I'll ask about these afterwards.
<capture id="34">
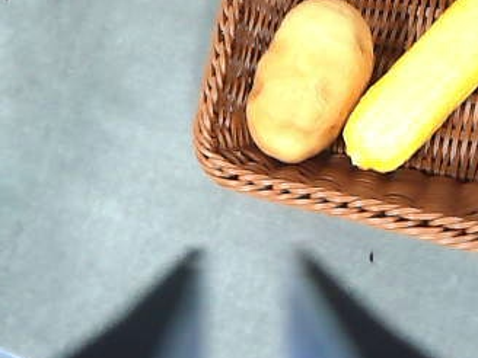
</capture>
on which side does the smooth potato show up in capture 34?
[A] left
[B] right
B
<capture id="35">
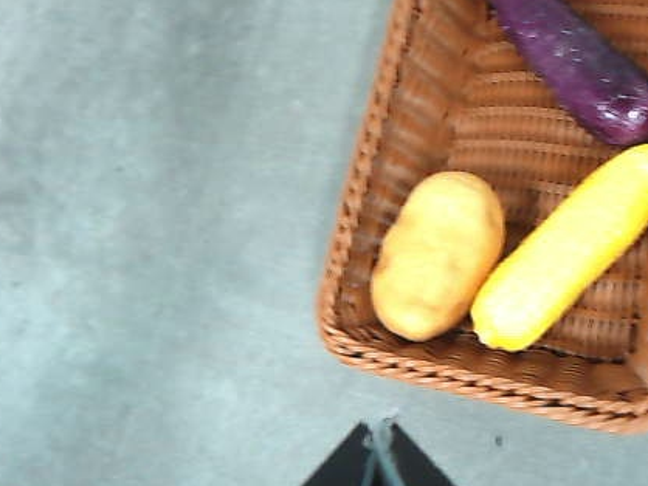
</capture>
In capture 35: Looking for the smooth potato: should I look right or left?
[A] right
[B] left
A
